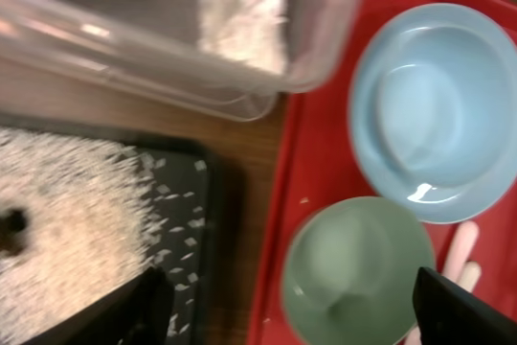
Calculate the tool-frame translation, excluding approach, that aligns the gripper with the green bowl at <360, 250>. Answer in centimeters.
5.8 cm to the right, 10.5 cm down
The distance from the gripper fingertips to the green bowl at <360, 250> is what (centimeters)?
18.5 cm
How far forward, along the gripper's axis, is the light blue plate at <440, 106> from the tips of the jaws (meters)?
0.206 m
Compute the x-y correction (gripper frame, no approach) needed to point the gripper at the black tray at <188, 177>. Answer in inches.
3.1 in to the left, 1.3 in down
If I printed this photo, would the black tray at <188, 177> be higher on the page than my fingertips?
yes
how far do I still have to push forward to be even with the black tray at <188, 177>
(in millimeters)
135 mm
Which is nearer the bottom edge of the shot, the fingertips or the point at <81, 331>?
the point at <81, 331>
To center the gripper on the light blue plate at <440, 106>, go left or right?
right
